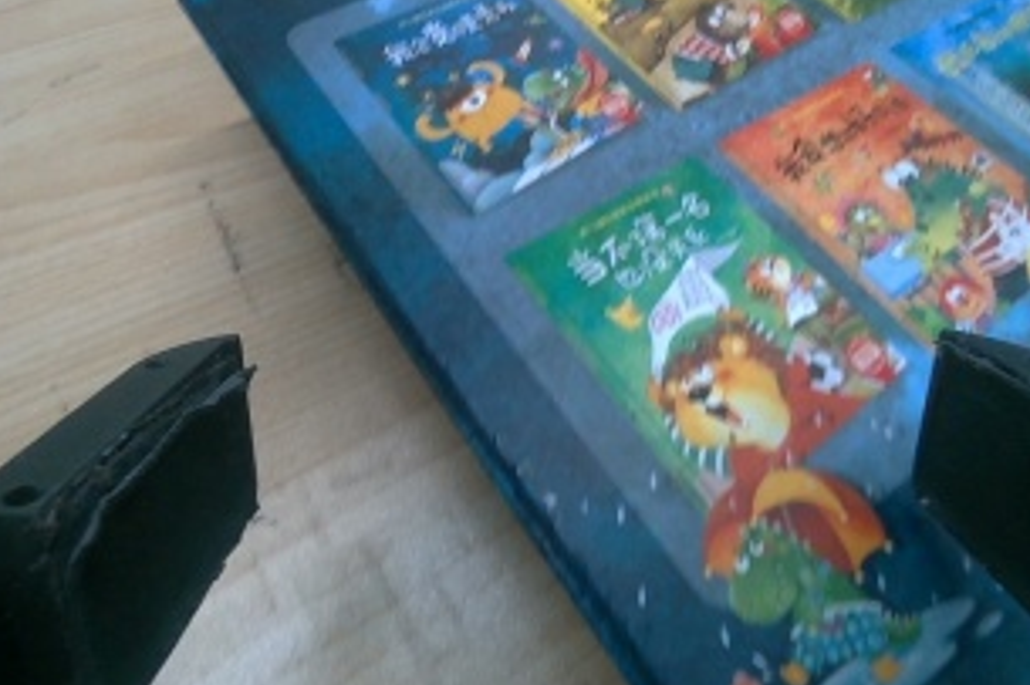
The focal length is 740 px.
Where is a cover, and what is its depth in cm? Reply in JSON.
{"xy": [927, 214], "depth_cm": 12.6}
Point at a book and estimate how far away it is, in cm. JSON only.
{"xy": [504, 96], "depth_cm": 13.9}
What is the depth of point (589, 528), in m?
0.10
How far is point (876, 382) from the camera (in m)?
0.11
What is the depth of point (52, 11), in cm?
21.2
